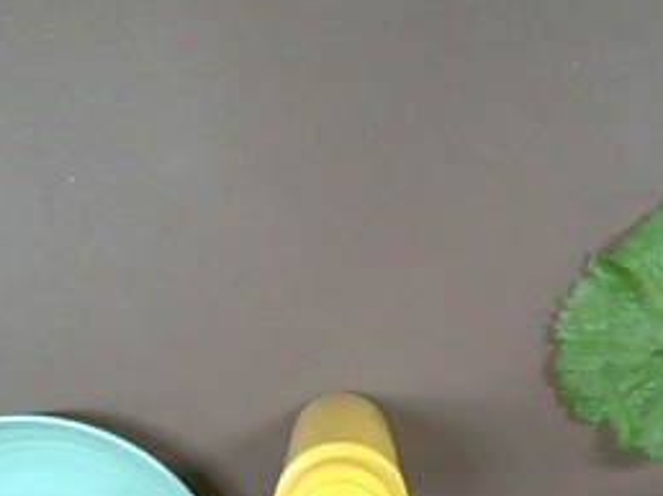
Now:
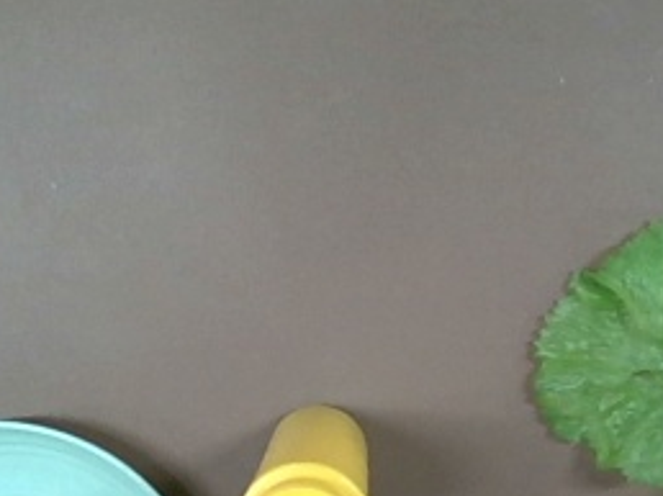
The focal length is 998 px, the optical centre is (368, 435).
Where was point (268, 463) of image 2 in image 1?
[300, 446]
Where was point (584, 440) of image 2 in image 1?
[605, 420]
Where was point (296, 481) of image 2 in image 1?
[333, 461]
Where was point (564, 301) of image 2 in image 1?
[582, 283]
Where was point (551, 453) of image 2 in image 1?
[572, 434]
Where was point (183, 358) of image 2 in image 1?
[204, 349]
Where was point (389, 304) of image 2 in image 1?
[408, 290]
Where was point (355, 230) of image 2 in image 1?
[374, 217]
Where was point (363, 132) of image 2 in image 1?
[380, 119]
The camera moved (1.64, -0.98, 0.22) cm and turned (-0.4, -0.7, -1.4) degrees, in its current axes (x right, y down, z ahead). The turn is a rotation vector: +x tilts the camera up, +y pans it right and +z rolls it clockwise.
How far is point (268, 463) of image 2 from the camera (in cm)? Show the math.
In image 1: (300, 446)
Lens distortion: small
Corrected for the turn = (300, 446) rotated by (0.4, 0.7, 1.4) degrees = (312, 438)
Parallax in x = 312 - 268 = 44 px
Pixels from centre = 312 - 368 = -56 px
Depth = (focal length × move right - pixels from centre × move ahead) / parallax = (998 × 1.64 - (-56) × 0.22) / 44 = (1636.72 - (-12.32)) / 44 = 1649.04 / 44 = 37.5 cm
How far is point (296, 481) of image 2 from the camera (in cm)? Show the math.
In image 1: (333, 461)
Lens distortion: small
Corrected for the turn = (333, 461) rotated by (0.4, 0.7, 1.4) degrees = (345, 453)
Parallax in x = 345 - 296 = 49 px
Pixels from centre = 345 - 368 = -23 px
Depth = (focal length × move right - pixels from centre × move ahead) / parallax = (998 × 1.64 - (-23) × 0.22) / 49 = (1636.72 - (-5.06)) / 49 = 1641.78 / 49 = 33.5 cm
